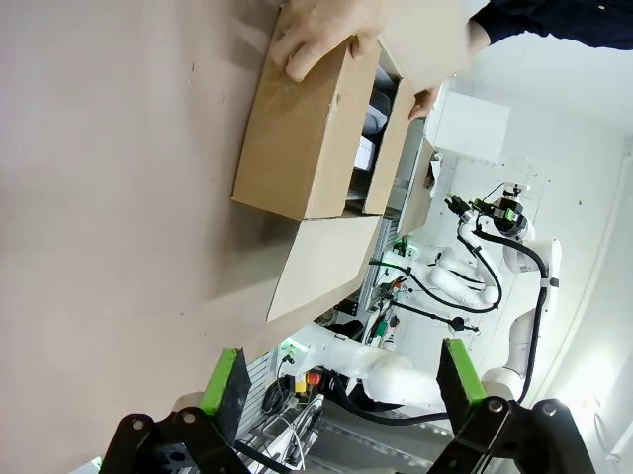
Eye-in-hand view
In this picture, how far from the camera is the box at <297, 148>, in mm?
375 mm from the camera.
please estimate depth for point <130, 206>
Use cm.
Roughly 28.9 cm from the viewpoint.
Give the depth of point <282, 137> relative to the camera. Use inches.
15.0 in from the camera.
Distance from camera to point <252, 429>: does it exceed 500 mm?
Yes.
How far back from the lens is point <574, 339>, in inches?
Looks like 109.1 in.
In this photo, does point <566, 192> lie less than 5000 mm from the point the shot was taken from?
Yes.
